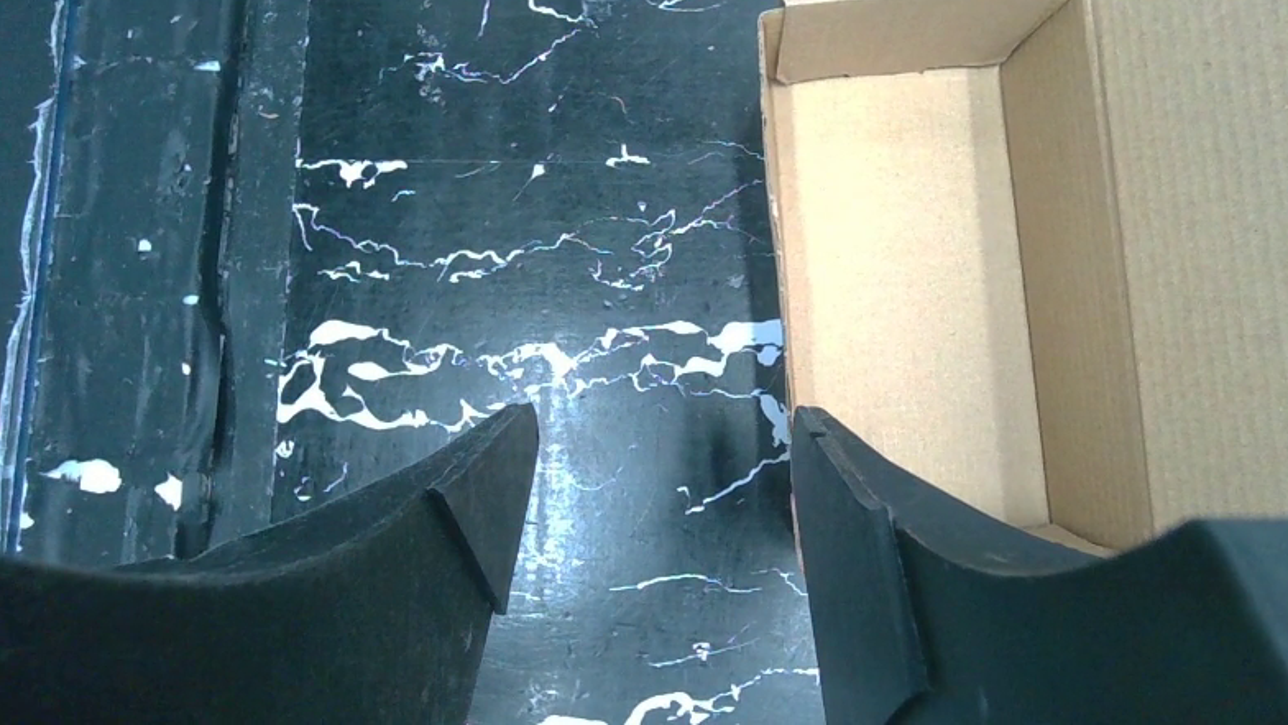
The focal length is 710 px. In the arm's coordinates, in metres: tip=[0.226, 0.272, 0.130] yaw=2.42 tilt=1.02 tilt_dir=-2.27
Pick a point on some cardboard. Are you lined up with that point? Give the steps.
Cardboard: at (1080, 173)
Where the gripper would land if it went straight down: (680, 431)
Error right in the image ~ 0.131 m
Error up in the image ~ 0.081 m
Image right, in the arm's axes = (cos(yaw), sin(yaw)) = (cos(2.42), sin(2.42)) = (-0.751, 0.661)
Image up, in the arm's axes = (-sin(yaw), cos(yaw)) = (-0.661, -0.751)
Move = error right * image right + error up * image up = 0.131 * (-0.751, 0.661) + 0.081 * (-0.661, -0.751) = (-0.152, 0.026) m
Target = tip + move = (0.226, 0.272) + (-0.152, 0.026) = (0.074, 0.298) m
Length of the move = sqrt((-0.152)**2 + 0.026**2) = 0.154 m
Lined up (within 0.02 m)? 0.154 >= 0.02, so no
